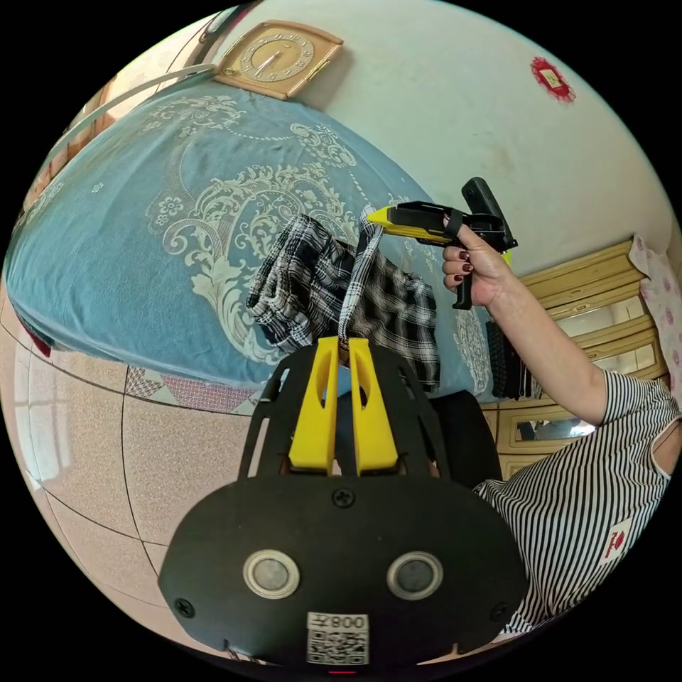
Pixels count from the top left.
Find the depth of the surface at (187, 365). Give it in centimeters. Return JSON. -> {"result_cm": 29}
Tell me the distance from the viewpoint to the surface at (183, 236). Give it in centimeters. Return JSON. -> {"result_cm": 27}
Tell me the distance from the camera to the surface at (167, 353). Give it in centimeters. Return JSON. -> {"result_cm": 26}
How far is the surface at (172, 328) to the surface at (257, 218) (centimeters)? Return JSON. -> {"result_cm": 30}
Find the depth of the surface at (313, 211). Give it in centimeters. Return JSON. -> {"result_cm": 49}
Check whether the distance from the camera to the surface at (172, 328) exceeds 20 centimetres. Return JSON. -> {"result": true}
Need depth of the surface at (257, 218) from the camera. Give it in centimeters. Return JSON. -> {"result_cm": 38}
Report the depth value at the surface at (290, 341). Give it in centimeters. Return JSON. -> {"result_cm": 34}
